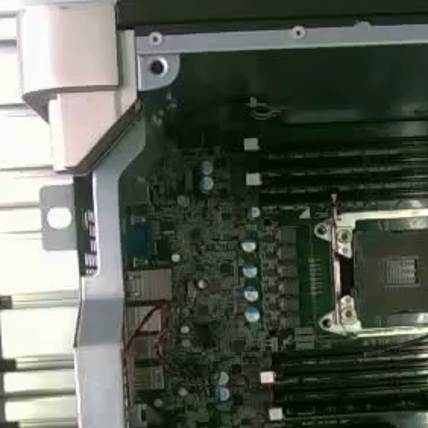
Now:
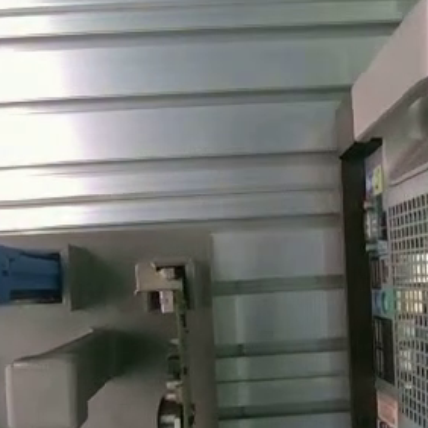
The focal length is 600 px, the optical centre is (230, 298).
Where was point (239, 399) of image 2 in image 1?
[6, 415]
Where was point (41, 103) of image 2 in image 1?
out of view
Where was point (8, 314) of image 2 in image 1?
out of view
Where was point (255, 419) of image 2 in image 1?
out of view
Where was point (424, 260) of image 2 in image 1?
hidden
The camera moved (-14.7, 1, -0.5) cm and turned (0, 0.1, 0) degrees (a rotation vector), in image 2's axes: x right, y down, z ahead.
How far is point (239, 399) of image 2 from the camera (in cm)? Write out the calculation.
In image 1: (6, 415)
Lens distortion: small
Without the rotation = (6, 415) rotated by (0, -0.1, 0) degrees = (5, 415)
Shift in x = 5 - 239 = -234 px
Pixels from centre = 5 - 230 = -225 px
Depth = (focal length · move right - pixels from centre · move ahead) / shift = (600 · (-14.7) - (-225) · (-0.5)) / (-234) = (-8820 - 112.5) / (-234) = -8932.5 / (-234) = 38.2 cm
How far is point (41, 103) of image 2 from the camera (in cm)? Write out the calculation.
In image 1: out of view, so can't triangulate
Depth ≈ 37.2 cm
